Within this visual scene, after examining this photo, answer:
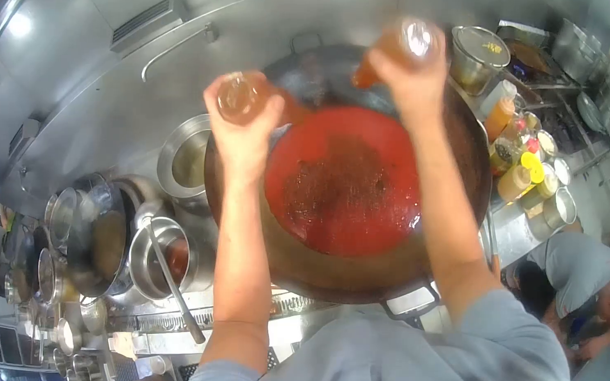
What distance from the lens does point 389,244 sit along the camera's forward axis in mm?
545

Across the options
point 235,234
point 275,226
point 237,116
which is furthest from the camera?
point 275,226

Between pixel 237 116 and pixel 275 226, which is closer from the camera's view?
pixel 237 116

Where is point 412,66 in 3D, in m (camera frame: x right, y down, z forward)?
(0.116, -0.137, 0.232)

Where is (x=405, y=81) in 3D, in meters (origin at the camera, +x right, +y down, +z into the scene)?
(0.111, -0.122, 0.245)

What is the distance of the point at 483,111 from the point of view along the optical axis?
752 millimetres

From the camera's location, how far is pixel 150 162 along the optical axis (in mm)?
1111

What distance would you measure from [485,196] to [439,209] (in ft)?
0.836

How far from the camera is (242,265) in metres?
0.317

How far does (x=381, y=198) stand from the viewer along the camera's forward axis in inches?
23.62

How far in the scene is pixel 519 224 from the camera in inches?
23.89

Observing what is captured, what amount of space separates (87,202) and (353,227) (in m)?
1.033

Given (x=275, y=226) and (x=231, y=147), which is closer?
(x=231, y=147)

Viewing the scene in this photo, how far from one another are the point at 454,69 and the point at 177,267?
1301mm

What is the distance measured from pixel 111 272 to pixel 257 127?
0.838m

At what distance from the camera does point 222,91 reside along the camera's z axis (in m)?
0.266

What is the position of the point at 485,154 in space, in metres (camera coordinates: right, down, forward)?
(0.424, -0.092, 0.478)

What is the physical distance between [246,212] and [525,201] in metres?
0.898

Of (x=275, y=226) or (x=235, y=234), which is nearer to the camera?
(x=235, y=234)

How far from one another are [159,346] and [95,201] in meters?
0.621

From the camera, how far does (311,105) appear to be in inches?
27.84

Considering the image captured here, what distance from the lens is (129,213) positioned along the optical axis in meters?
0.705

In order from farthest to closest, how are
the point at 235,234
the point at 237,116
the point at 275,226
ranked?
the point at 275,226
the point at 235,234
the point at 237,116
